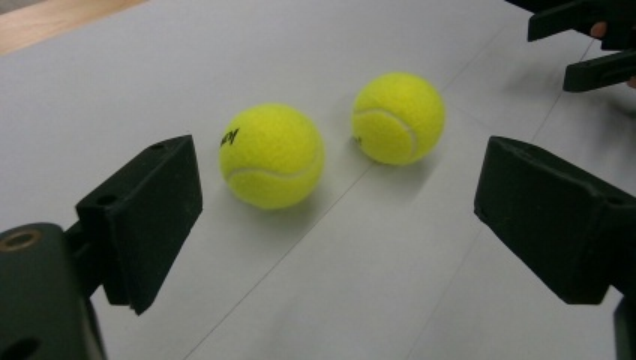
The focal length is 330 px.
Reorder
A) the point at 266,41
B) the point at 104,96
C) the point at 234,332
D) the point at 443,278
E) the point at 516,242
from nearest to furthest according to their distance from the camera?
the point at 516,242, the point at 234,332, the point at 443,278, the point at 104,96, the point at 266,41

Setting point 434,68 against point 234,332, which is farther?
point 434,68

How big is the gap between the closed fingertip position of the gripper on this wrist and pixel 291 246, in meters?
0.115

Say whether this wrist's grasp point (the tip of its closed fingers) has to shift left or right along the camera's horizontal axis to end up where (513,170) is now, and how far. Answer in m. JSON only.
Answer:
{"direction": "right", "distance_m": 0.045}

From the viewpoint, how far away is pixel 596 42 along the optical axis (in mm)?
408

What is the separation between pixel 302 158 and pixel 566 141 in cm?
26.5

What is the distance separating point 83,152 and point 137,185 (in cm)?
20.9

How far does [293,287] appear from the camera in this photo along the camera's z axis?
19.6 centimetres

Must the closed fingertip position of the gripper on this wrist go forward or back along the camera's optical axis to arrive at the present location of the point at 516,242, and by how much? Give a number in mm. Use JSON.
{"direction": "back", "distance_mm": 25}

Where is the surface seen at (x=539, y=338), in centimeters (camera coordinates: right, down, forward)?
(13.6, 9.7, 19.8)

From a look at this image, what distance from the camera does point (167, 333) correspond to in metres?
0.174

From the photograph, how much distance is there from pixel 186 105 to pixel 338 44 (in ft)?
0.554

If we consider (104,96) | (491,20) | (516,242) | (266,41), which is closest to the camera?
(516,242)

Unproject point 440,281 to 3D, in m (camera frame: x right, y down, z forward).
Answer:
(0.079, 0.066, 0.210)

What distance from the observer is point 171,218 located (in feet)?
0.268

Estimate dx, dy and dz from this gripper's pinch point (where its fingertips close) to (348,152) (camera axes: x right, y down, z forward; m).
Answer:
(0.020, -0.018, 0.153)

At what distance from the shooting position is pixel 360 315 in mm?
192

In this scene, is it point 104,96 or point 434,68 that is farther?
point 434,68

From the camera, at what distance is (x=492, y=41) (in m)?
0.381

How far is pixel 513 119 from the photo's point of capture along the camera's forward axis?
0.308 meters

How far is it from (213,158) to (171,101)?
71mm

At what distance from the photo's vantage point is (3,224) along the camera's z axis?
19.7 centimetres

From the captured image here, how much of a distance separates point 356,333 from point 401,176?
0.121m

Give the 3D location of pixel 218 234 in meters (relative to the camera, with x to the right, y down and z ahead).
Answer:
(-0.064, 0.035, 0.209)

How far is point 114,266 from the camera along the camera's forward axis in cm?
6.6

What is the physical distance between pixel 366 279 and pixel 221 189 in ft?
0.378

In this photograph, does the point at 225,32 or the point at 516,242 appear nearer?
the point at 516,242
